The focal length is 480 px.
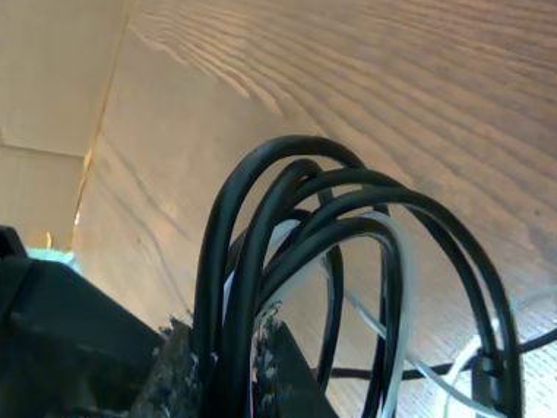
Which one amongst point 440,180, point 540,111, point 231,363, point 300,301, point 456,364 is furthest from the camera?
point 300,301

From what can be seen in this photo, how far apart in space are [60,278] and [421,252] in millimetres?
257

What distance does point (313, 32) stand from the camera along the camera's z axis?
428 millimetres

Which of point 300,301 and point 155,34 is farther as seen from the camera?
point 155,34

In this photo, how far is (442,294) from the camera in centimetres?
31.6

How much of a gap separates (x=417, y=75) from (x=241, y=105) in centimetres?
21.2

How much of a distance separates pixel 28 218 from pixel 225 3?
0.59 meters

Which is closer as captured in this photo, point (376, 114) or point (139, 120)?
point (376, 114)

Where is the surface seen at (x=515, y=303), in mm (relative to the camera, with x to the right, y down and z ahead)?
(130, 52, 281)

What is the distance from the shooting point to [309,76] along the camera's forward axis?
1.399 ft

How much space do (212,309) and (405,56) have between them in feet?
1.01

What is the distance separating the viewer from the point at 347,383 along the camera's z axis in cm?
36.7

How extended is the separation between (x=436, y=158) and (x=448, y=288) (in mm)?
84

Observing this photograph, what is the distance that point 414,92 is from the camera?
34.3cm

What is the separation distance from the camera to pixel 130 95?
0.76 meters

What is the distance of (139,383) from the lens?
114 mm

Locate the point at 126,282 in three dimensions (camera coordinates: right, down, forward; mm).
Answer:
(-232, 112, 703)

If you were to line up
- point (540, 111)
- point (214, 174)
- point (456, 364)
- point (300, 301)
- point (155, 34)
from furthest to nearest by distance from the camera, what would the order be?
point (155, 34)
point (214, 174)
point (300, 301)
point (456, 364)
point (540, 111)

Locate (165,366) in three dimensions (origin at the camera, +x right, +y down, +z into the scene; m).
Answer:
(-0.018, 0.025, 0.075)

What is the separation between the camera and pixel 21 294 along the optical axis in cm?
11.4

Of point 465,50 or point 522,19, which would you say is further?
point 465,50

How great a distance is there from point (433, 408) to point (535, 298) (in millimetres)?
95

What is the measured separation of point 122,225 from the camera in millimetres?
738
